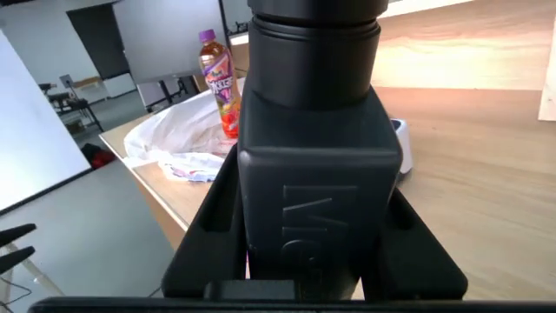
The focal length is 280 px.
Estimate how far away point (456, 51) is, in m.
0.497
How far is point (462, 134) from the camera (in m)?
0.390
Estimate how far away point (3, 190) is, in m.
3.051
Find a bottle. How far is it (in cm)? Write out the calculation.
Position in the image: (215, 56)
Endpoints: (209, 87), (237, 79)
Span in the image = √((237 - 209)² + (87 - 79)²) = 29 px
Actual span ≈ 5.7 cm
Depth = focal length · actual span / span in the image = 280 · 5.7 / 29 = 55.0 cm
